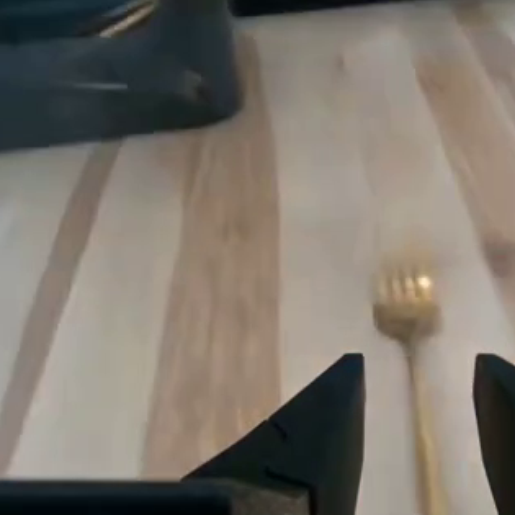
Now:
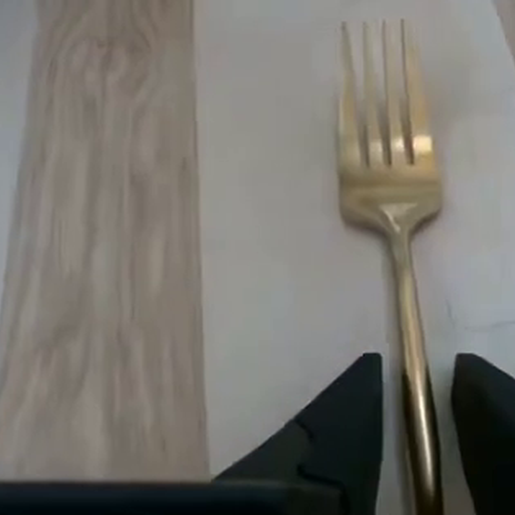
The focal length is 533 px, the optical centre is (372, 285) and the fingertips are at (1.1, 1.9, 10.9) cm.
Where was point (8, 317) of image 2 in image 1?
[161, 383]
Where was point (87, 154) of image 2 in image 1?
[210, 291]
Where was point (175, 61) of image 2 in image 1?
[266, 238]
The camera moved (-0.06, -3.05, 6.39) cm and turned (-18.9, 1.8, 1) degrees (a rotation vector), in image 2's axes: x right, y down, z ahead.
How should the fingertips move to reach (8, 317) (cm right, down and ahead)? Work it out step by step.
Match in image 1: (161, 383)
Lens distortion: small
Without the rotation = (161, 383) rotated by (18.9, -1.8, -1) degrees = (143, 209)
Disparity in x = 143 - 8 = 135 px
Pixels from centre = 143 - 372 = -229 px
Depth = (focal length * move right - pixels from centre * move ahead) / disparity = (533 * (-0.06) - (-229) * 6.39) / 135 = (-31.98 - (-1463.31)) / 135 = 1431.33 / 135 = 10.6 cm
Right of the camera = (x - centre x) * depth / focal length = (8 - 372) * 10.6 / 533 = -7.2 cm
Down from the camera = (y - centre y) * depth / focal length = (317 - 285) * 10.6 / 533 = 0.6 cm
Offset = (right, down, depth) - fingertips = (-7.2, 0.6, 10.6) - (1.1, 1.9, 10.9) = (-8.3, -1.3, -0.3) cm
Between the fingers? no
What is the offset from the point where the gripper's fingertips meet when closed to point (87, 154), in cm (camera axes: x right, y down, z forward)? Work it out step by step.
Match in image 1: (210, 291)
Lens distortion: small
Without the rotation = (210, 291) rotated by (18.9, -1.8, -1) degrees = (181, 112)
Disparity in x = 181 - 87 = 94 px
Pixels from centre = 181 - 372 = -191 px
Depth = (focal length * move right - pixels from centre * move ahead) / disparity = (533 * (-0.06) - (-191) * 6.39) / 94 = (-31.98 - (-1220.49)) / 94 = 1188.51 / 94 = 12.6 cm
Right of the camera = (x - centre x) * depth / focal length = (87 - 372) * 12.6 / 533 = -6.7 cm
Down from the camera = (y - centre y) * depth / focal length = (154 - 285) * 12.6 / 533 = -3.1 cm
Offset = (right, down, depth) - fingertips = (-6.7, -3.1, 12.6) - (1.1, 1.9, 10.9) = (-7.8, -5.0, 1.7) cm
Between the fingers? no
